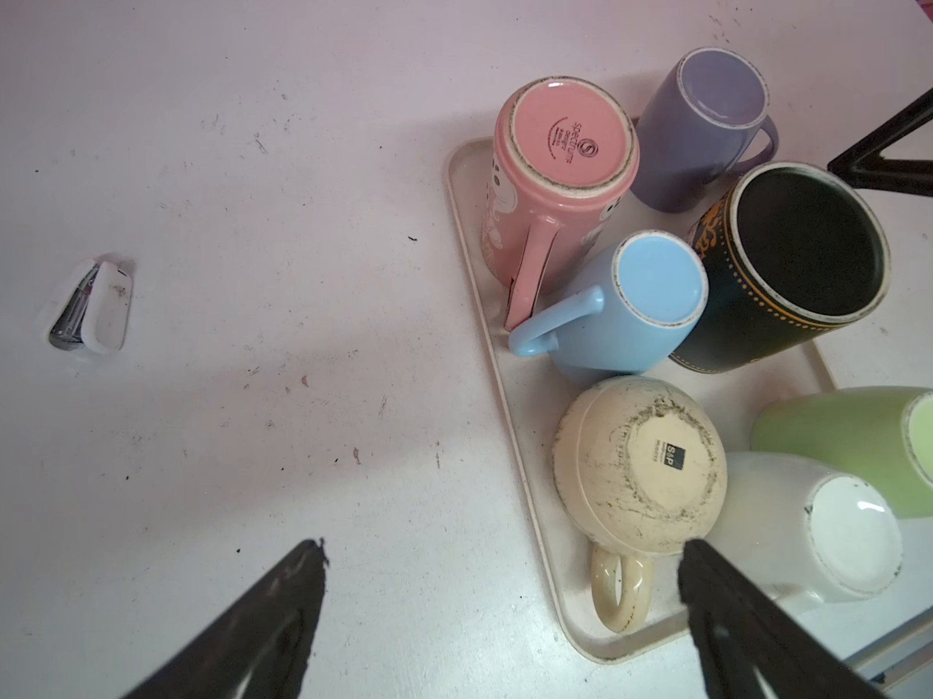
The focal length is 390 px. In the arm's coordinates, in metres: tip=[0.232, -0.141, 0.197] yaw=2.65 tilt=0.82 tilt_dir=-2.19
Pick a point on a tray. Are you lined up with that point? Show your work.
Tray: pixel (530, 437)
Going straight down, the gripper lands at: (463, 520)
Offset right in the picture ~ 0.048 m
Offset up in the picture ~ 0.053 m
Picture right, in the arm's axes = (cos(yaw), sin(yaw)) = (cos(2.65), sin(2.65)) = (-0.882, 0.472)
Picture up, in the arm's axes = (-sin(yaw), cos(yaw)) = (-0.472, -0.882)
Move = offset right * picture right + offset up * picture up = 0.048 * (-0.882, 0.472) + 0.053 * (-0.472, -0.882) = (-0.067, -0.024) m
Goal = tip + move = (0.232, -0.141) + (-0.067, -0.024) = (0.165, -0.165) m
Length of the move = sqrt((-0.067)**2 + (-0.024)**2) = 0.071 m
Lined up (within 0.02 m)? 0.071 >= 0.02, so no
